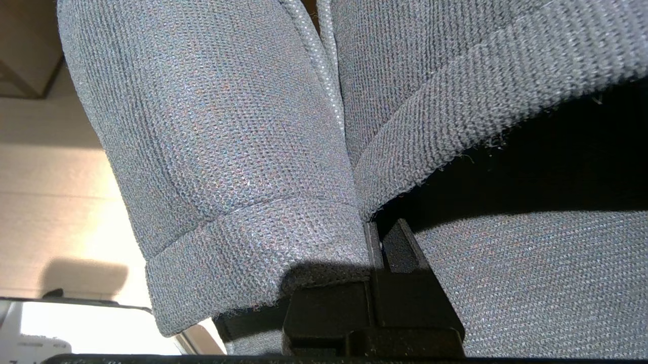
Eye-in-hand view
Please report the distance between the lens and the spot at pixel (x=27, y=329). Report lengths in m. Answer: It's 0.386 metres away.
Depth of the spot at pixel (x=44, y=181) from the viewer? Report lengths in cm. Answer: It's about 72.4 centimetres away.
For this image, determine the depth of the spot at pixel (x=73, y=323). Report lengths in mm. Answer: It's about 392 millimetres away.
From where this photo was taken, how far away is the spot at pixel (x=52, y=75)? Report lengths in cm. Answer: Around 81.3 centimetres.
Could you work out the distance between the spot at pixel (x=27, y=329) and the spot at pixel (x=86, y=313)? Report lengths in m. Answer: Straight line: 0.063 metres.
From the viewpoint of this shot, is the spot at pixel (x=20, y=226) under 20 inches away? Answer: nope
